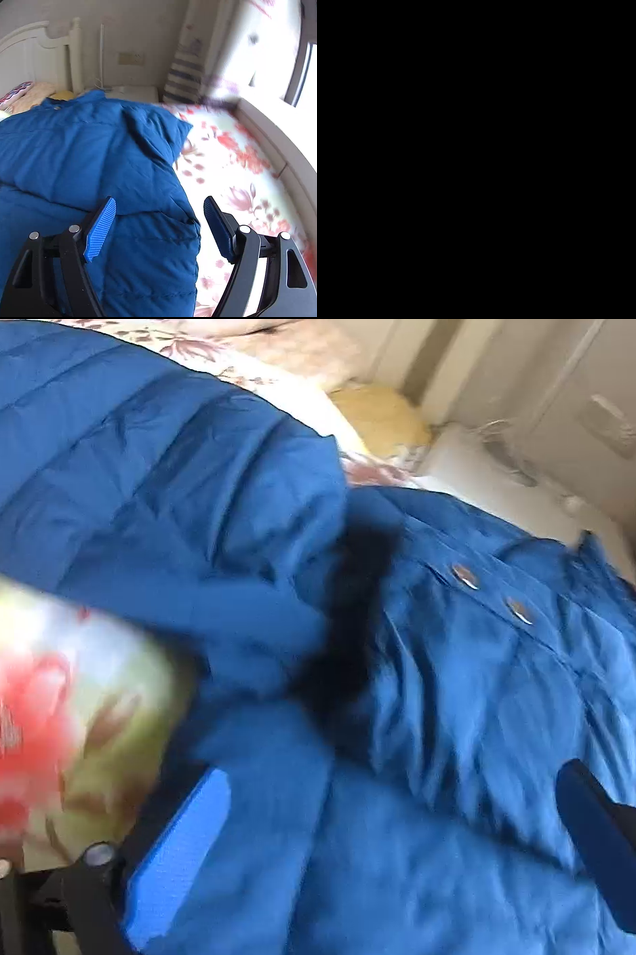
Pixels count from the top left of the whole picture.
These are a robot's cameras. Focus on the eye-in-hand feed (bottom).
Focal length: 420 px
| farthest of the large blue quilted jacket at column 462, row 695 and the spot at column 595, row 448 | the spot at column 595, row 448 |
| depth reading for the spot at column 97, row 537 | 150 mm |
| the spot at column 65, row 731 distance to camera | 146 mm |
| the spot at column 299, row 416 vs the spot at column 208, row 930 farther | the spot at column 299, row 416 |
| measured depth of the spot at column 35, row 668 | 148 mm |
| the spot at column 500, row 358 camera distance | 717 mm |
